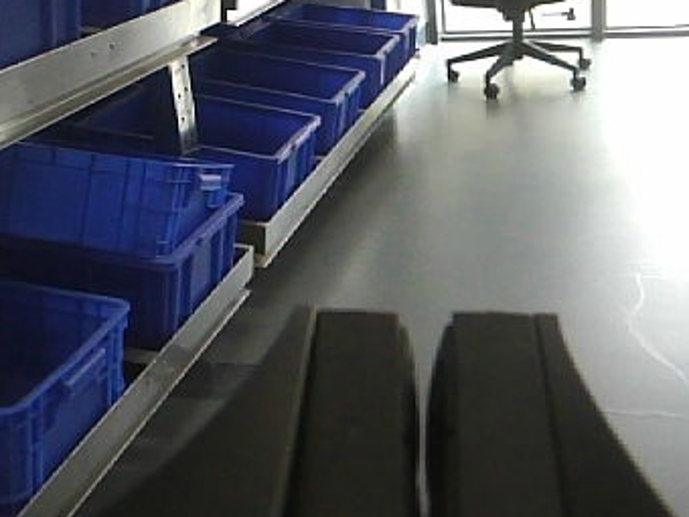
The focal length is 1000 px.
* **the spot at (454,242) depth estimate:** 2560 mm
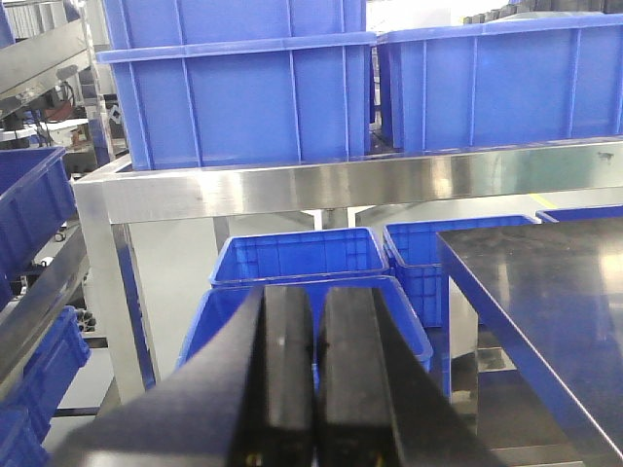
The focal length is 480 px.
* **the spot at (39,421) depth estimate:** 1050 mm
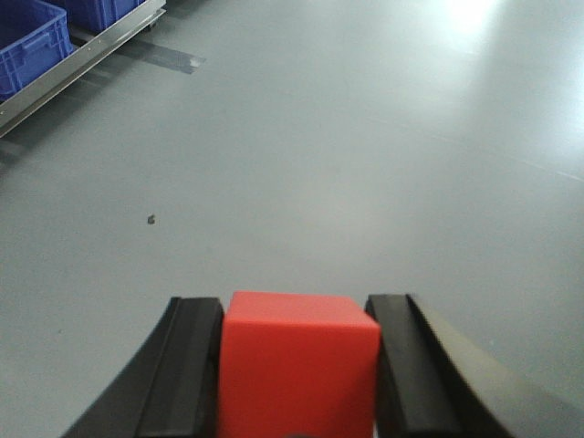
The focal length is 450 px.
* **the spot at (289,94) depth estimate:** 1841 mm
